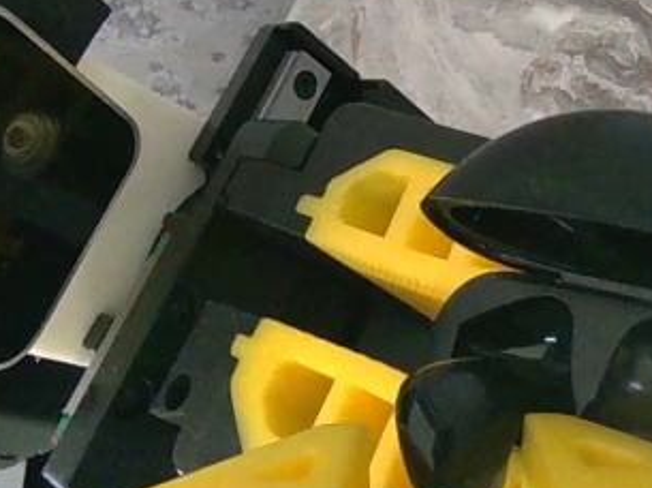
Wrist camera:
The tiny black earbud located at 454,431 has a depth from the camera of 0.089 m.
The camera sees the point at 597,379 at a depth of 0.099 m.
The depth of the point at 129,484 is 0.145 m.
